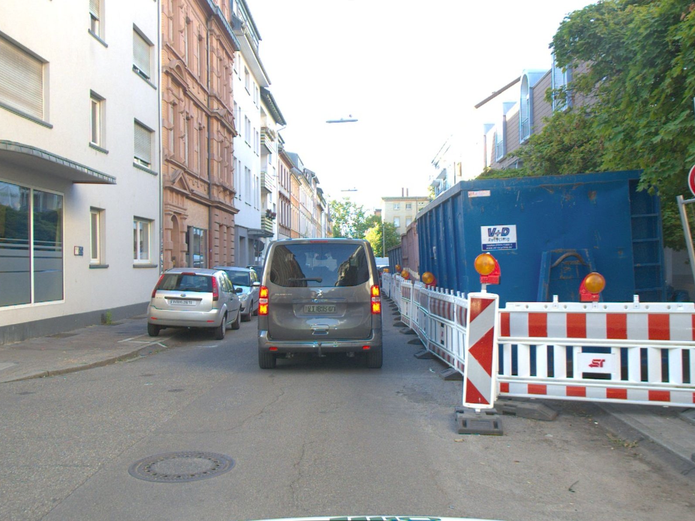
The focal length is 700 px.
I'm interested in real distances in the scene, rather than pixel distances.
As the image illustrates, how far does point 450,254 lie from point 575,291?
7.74 feet

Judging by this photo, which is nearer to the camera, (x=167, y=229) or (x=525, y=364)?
(x=525, y=364)

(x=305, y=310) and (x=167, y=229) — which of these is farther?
(x=167, y=229)

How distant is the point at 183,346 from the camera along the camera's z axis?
14254 millimetres

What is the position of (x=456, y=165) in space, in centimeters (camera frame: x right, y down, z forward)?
(1060, -878, 6793)

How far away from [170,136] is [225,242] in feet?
31.3

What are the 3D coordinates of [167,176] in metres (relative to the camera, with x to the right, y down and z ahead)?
(-6.12, -2.72, 23.79)

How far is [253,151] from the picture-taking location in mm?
44077

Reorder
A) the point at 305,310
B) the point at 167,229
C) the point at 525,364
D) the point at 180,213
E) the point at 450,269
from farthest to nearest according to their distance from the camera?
the point at 180,213, the point at 167,229, the point at 450,269, the point at 305,310, the point at 525,364

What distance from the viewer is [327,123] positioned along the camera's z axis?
1169 inches

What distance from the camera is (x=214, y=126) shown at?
3116 cm

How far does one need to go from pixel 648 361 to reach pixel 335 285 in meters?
4.17

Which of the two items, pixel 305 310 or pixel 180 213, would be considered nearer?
pixel 305 310

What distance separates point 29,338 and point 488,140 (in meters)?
44.9

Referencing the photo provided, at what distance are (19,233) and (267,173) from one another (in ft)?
125

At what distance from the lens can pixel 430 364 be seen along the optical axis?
35.8 ft

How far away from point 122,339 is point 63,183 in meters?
3.99

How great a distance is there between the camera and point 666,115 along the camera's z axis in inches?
321

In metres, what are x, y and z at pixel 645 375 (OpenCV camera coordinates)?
(3.91, 1.44, 9.20)

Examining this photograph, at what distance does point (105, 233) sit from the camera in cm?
1861

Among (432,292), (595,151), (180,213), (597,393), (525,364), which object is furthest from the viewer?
(180,213)

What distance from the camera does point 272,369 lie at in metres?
10.0

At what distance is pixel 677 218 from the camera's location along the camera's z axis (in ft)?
41.5
